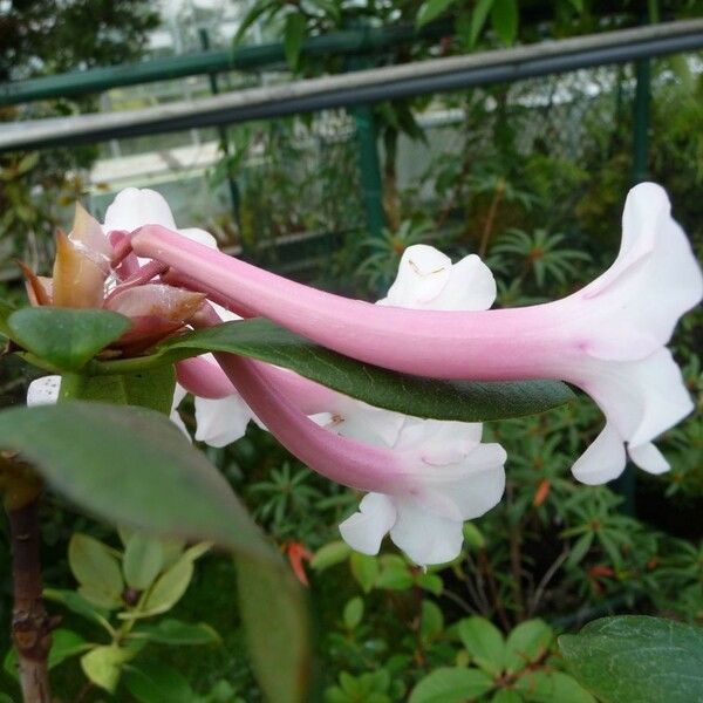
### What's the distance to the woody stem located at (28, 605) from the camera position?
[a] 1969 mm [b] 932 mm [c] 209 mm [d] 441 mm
[c]

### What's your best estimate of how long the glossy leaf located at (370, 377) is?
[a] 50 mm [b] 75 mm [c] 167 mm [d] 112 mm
[b]

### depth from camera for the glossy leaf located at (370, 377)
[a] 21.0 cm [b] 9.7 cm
[a]

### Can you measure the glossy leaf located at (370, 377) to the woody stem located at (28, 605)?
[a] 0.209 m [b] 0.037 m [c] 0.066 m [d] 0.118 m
[c]

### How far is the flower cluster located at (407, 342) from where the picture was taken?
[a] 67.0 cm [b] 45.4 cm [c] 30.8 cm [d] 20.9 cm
[d]

